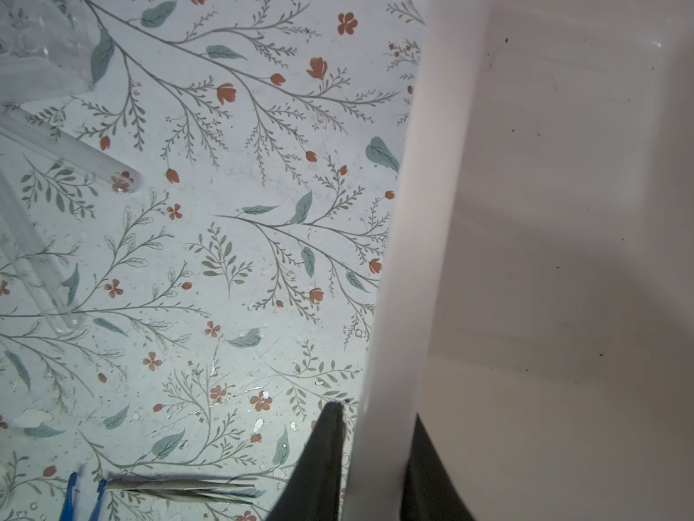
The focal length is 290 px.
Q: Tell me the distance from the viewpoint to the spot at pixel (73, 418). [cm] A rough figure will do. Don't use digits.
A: Twenty-six centimetres
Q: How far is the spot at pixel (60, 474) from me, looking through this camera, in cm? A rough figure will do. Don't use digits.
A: Twenty-six centimetres
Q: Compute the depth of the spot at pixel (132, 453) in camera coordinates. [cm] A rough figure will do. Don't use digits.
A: Twenty-six centimetres
